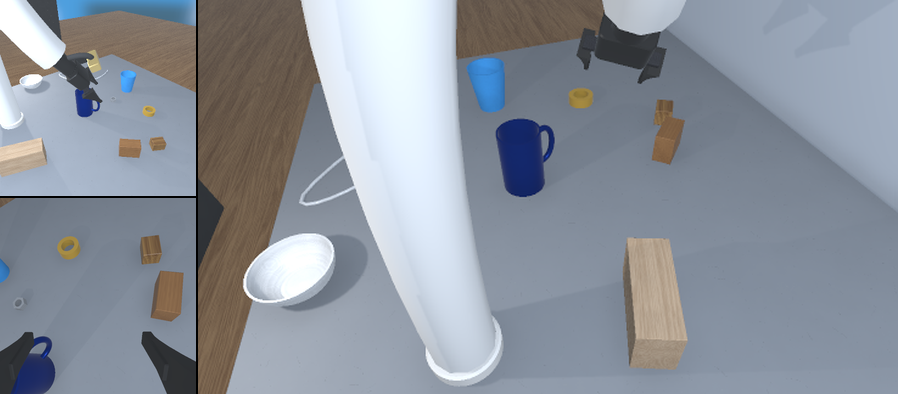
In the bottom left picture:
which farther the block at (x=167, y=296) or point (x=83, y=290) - Point (x=83, y=290).
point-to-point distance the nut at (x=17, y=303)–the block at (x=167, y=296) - 0.299 m.
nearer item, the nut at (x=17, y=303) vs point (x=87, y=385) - Point (x=87, y=385).
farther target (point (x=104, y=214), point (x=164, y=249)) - Point (x=104, y=214).
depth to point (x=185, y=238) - 0.339 m.
